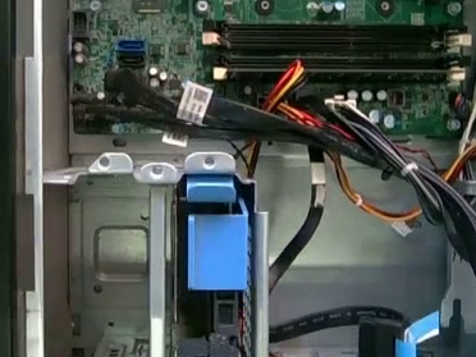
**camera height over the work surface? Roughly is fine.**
332 mm.

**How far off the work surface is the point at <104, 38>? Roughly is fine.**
16 mm.

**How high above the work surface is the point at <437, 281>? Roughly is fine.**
0 mm.

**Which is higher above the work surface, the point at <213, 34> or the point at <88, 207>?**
The point at <213, 34>.

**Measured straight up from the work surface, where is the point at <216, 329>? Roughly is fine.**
152 mm.

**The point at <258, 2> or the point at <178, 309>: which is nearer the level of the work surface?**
The point at <258, 2>.

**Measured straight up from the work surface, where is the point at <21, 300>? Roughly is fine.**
169 mm.

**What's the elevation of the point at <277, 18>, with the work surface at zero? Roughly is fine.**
16 mm.

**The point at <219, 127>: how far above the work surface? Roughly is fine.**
80 mm.

